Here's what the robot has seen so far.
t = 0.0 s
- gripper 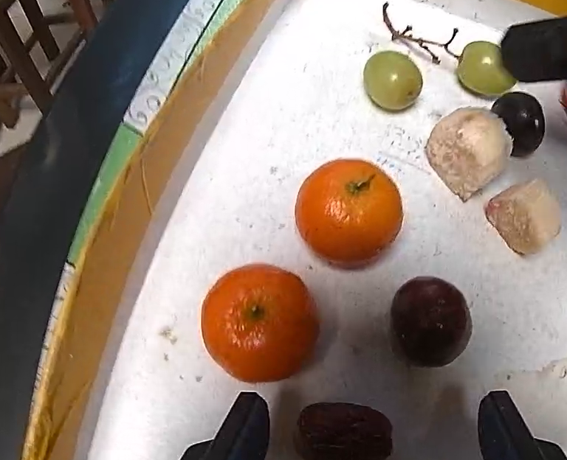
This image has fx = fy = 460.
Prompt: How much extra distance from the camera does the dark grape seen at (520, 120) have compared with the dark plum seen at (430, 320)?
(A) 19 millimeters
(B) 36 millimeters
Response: B

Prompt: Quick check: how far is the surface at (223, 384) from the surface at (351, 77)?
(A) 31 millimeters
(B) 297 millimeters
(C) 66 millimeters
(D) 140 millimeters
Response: D

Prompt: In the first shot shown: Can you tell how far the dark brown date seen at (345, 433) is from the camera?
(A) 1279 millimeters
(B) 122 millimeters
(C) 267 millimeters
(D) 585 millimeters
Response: B

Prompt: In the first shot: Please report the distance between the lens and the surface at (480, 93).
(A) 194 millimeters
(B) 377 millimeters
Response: A

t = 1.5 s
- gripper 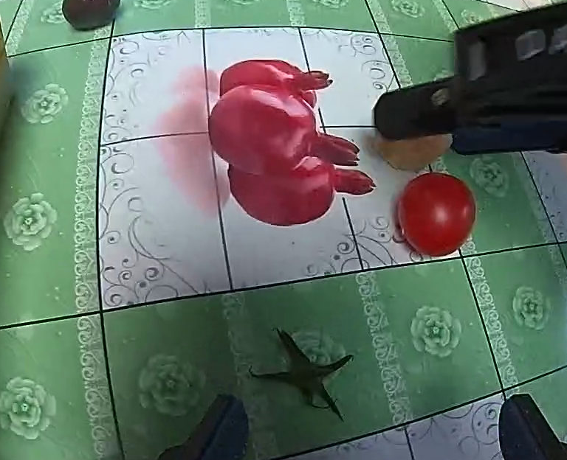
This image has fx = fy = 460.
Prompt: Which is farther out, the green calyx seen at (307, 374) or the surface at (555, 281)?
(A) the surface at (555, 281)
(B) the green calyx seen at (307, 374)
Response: A

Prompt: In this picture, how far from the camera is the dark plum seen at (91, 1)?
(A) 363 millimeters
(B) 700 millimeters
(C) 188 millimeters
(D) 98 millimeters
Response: C

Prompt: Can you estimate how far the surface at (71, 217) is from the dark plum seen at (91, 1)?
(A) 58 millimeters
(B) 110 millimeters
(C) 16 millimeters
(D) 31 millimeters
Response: B

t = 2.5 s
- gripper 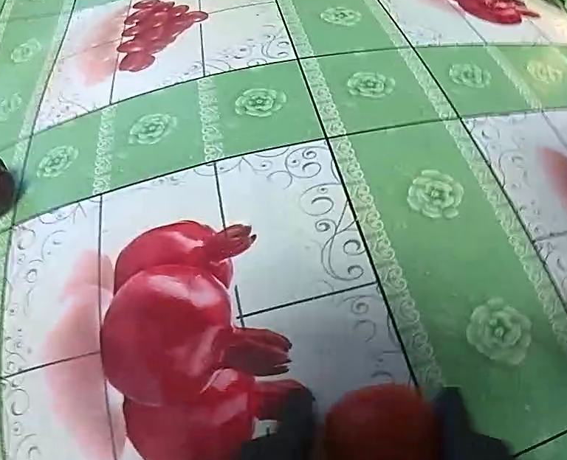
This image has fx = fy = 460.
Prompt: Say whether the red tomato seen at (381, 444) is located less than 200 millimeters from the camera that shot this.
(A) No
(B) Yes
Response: B

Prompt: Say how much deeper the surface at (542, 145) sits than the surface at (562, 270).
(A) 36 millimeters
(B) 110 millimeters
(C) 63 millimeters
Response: A

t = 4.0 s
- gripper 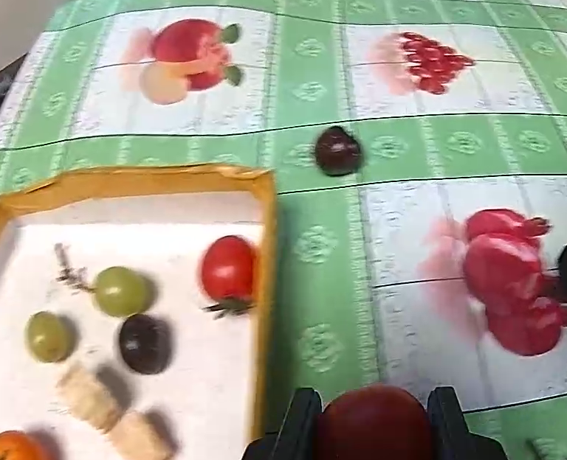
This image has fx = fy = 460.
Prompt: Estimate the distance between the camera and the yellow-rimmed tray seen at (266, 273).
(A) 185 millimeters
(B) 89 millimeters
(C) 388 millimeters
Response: A

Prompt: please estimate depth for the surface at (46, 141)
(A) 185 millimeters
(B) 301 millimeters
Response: B

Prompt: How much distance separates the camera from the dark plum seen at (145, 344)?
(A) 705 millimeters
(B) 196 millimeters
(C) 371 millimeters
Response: B

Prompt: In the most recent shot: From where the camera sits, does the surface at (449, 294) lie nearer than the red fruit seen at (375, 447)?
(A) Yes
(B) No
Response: B

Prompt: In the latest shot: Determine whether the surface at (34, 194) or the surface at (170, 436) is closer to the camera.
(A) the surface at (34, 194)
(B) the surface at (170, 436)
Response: B

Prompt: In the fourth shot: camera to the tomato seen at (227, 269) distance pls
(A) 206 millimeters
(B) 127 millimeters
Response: A

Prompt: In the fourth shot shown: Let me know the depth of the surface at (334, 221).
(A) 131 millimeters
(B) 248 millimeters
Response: B

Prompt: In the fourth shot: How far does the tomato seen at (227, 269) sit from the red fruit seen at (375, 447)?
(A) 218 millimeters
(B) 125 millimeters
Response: B

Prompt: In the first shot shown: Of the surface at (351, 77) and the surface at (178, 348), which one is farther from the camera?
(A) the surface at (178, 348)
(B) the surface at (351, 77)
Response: B

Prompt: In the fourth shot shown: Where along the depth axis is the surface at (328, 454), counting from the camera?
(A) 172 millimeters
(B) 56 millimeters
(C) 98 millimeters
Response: C

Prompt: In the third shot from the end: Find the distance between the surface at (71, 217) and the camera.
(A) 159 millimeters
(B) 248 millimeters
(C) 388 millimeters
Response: A

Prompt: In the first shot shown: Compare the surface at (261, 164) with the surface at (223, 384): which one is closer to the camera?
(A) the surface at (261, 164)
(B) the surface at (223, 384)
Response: B

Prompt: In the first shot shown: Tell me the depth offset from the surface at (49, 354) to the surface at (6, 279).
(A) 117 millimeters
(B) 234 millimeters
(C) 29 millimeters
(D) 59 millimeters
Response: D

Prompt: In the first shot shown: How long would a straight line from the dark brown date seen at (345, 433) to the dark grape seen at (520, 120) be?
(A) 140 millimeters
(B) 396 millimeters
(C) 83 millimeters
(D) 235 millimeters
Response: A

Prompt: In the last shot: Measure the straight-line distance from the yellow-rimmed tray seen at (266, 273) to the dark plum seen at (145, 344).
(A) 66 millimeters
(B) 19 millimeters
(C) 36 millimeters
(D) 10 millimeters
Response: A

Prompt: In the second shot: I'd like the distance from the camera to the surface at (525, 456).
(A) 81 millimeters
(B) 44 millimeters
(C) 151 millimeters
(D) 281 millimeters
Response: A

